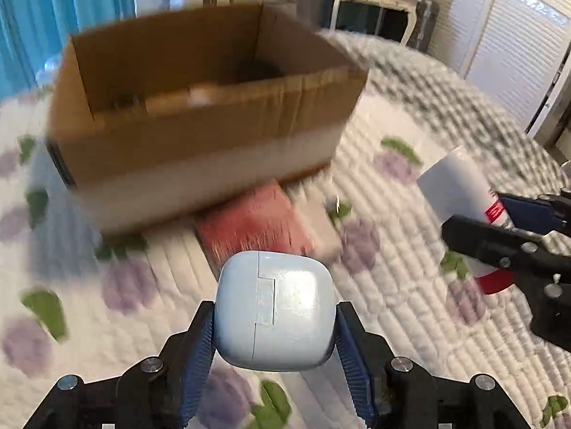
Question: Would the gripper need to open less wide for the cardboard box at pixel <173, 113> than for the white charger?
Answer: no

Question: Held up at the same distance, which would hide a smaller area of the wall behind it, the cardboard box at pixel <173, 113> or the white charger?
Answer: the white charger

